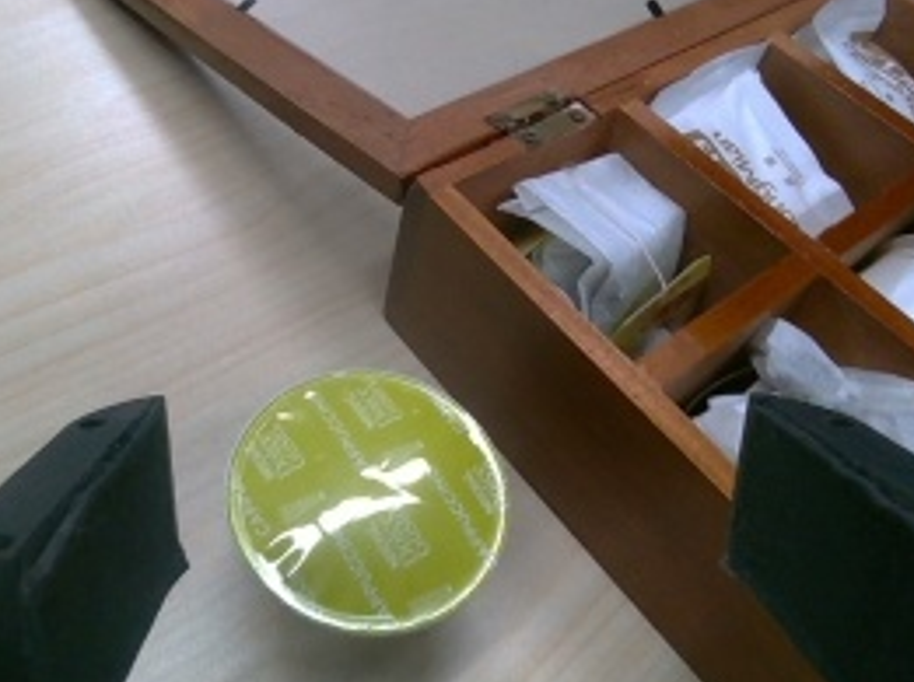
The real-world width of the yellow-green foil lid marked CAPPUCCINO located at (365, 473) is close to 5 centimeters.
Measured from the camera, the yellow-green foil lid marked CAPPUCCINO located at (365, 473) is 14 centimeters away.
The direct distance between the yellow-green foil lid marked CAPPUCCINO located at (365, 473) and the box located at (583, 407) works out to 5 centimeters.
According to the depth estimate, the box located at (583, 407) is 15 centimeters from the camera.
